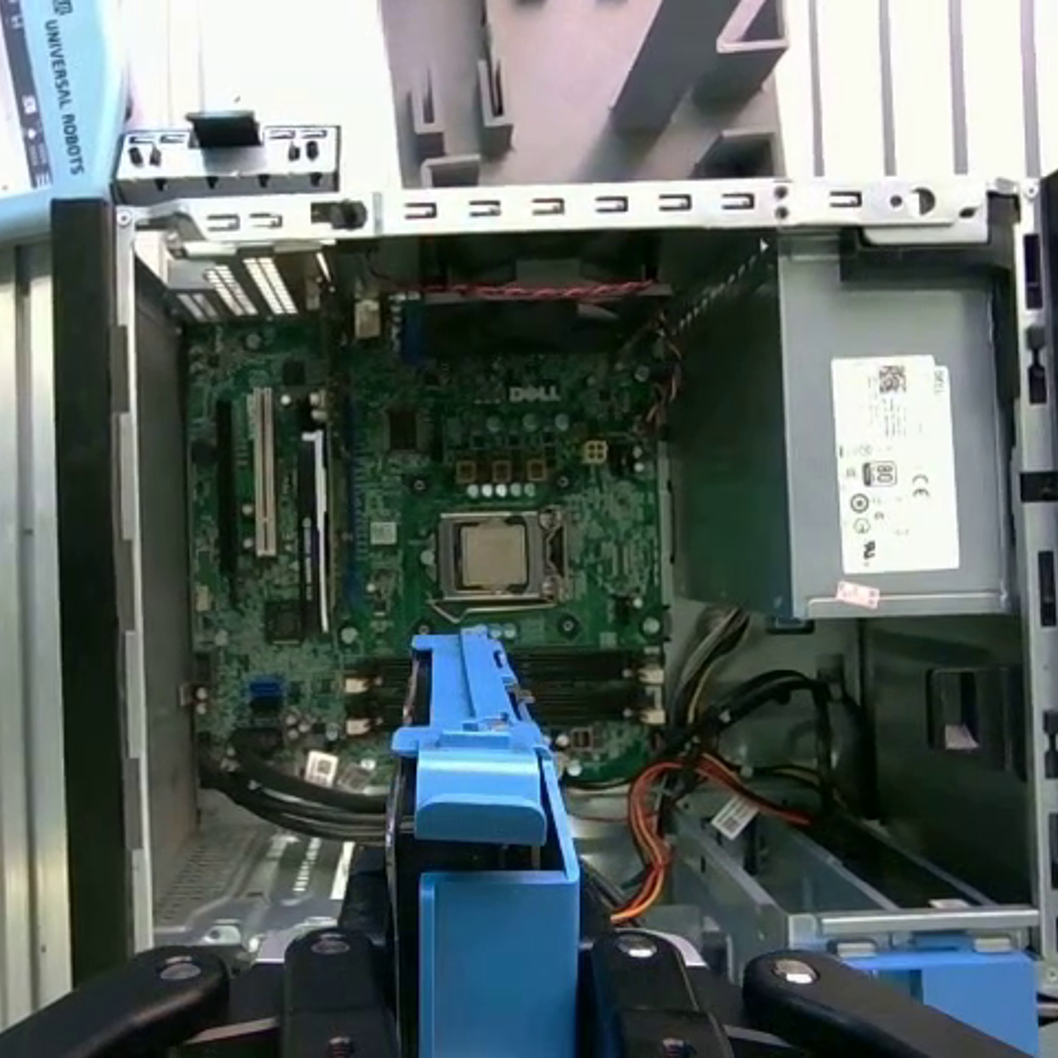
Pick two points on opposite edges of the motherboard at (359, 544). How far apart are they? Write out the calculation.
True size ≈ 24.3 cm
Edges: (192, 549), (659, 536)
Apparent size = √((659 − 192)² + (549 − 536)²) = 467 px
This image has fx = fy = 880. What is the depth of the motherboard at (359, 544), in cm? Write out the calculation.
Distance from the camera = focal length × true size ÷ apparent size = 880 × 24.3 ÷ 467 = 45.8 cm
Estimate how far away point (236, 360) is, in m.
0.455
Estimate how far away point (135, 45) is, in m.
0.474
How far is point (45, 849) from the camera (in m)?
0.470
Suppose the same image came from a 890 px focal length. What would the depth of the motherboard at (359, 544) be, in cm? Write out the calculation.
Distance from the camera = focal length × true size ÷ apparent size = 890 × 24.3 ÷ 467 = 46.3 cm
